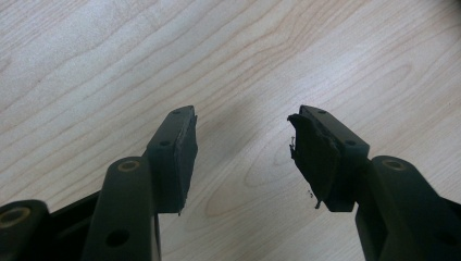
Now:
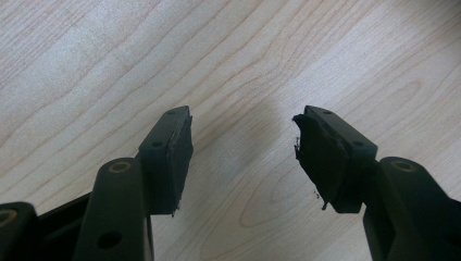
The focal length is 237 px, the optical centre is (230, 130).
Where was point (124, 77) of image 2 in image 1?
[151, 36]
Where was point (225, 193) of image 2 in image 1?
[233, 151]
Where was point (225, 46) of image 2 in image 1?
[243, 17]
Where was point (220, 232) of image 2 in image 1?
[225, 189]
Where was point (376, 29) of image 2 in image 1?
[375, 15]
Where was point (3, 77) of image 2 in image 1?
[42, 26]
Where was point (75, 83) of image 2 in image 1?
[106, 37]
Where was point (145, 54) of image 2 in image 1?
[172, 17]
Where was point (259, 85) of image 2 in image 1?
[270, 55]
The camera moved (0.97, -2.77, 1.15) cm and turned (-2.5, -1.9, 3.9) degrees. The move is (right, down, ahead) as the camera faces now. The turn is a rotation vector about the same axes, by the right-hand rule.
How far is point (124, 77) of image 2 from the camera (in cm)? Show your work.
Match in image 1: (151, 36)
Lens distortion: small
With the camera's turn undone = (151, 36) rotated by (2.5, 1.9, -3.9) degrees = (152, 30)
Disparity in y = 30 - 77 = -47 px
Pixels from centre = 30 - 130 = -100 px
Depth = (focal length * move down - pixels from centre * move ahead) / disparity = (237 * (-2.77) - (-100) * 1.15) / (-47) = (-656.49 - (-115)) / (-47) = -541.49 / (-47) = 11.5 cm
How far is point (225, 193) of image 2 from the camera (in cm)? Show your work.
Match in image 1: (233, 151)
Lens distortion: small
With the camera's turn undone = (233, 151) rotated by (2.5, 1.9, -3.9) degrees = (242, 140)
Disparity in y = 140 - 193 = -53 px
Pixels from centre = 140 - 130 = 10 px
Depth = (focal length * move down - pixels from centre * move ahead) / disparity = (237 * (-2.77) - 10 * 1.15) / (-53) = (-656.49 - 11.5) / (-53) = -667.99 / (-53) = 12.6 cm
